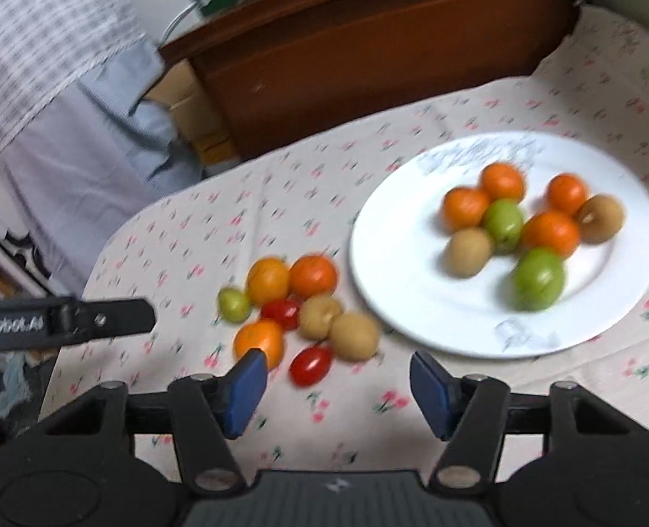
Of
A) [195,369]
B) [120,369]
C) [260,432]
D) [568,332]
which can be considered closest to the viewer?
[568,332]

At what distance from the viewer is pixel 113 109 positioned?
57.3cm

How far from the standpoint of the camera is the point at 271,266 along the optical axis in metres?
0.278

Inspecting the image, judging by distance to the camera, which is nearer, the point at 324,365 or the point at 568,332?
the point at 568,332

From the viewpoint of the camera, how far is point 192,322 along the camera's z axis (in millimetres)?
311

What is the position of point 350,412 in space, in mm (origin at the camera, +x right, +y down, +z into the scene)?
(13, 80, 211)

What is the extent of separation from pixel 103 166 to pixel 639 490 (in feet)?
2.408

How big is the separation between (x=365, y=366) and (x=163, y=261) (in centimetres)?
25.3

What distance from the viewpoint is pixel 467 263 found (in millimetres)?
227

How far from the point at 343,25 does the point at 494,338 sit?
1.162 feet

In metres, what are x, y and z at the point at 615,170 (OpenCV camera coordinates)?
(0.206, -0.067, 0.235)

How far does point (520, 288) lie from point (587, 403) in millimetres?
132

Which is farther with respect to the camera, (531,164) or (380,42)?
(380,42)

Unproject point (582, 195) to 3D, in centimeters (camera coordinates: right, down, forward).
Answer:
(16.1, -4.2, 21.8)

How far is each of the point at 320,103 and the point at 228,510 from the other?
0.467 m

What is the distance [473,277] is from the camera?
9.30 inches

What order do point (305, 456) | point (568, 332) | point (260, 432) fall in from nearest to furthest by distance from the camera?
point (568, 332) < point (305, 456) < point (260, 432)

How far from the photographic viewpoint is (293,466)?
0.646ft

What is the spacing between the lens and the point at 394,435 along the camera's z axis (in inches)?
7.49

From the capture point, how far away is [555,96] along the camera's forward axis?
341 mm

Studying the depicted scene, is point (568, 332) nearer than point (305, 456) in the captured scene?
Yes

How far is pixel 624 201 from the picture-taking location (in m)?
0.216

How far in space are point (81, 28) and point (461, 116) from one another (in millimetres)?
606
